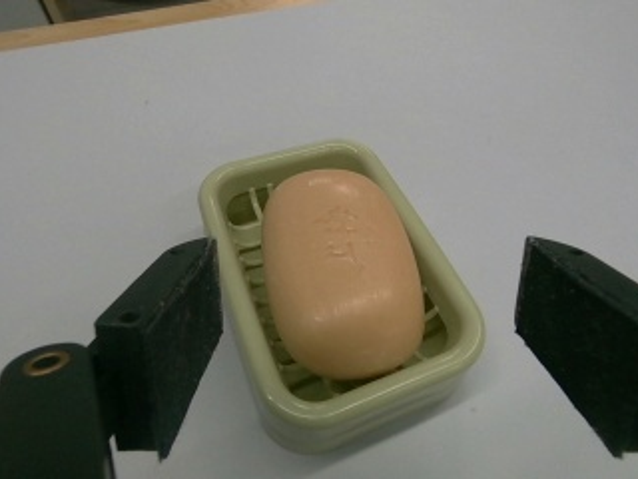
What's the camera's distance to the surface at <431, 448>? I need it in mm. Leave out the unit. 160
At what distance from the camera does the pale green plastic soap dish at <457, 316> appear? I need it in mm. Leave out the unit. 161
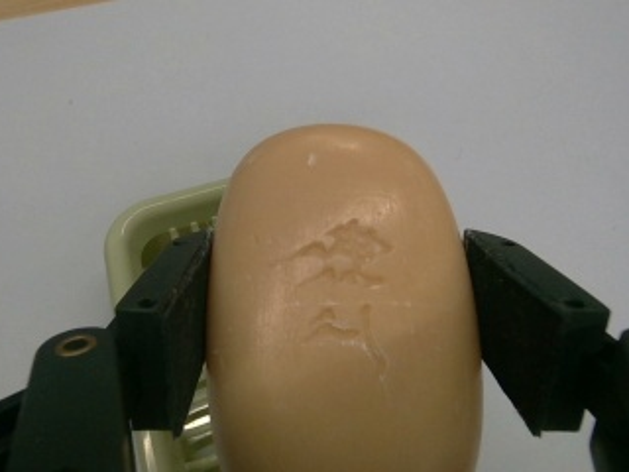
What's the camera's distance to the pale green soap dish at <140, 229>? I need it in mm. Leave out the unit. 164
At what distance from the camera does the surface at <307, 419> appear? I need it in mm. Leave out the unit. 72
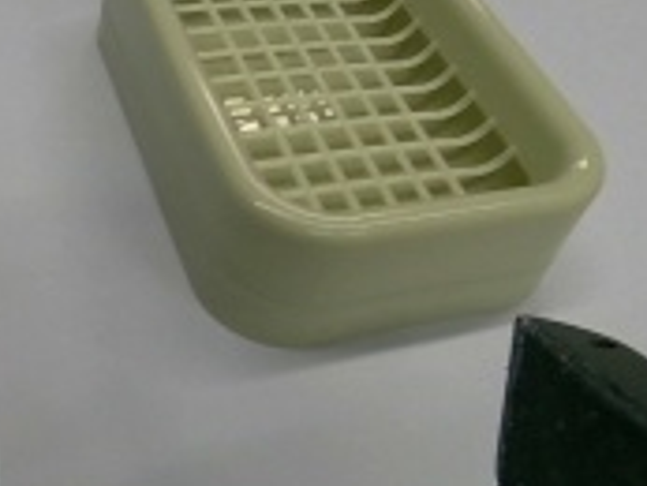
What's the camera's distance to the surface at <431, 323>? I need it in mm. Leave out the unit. 188
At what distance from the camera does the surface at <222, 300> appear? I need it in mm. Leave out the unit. 169
